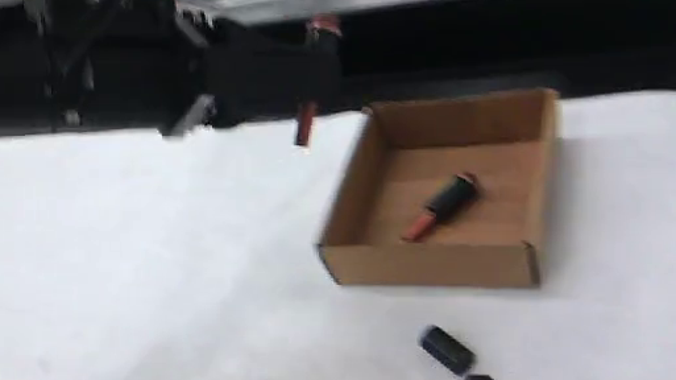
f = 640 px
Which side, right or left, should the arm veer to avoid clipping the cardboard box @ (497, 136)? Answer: left
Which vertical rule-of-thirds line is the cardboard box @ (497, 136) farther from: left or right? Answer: left
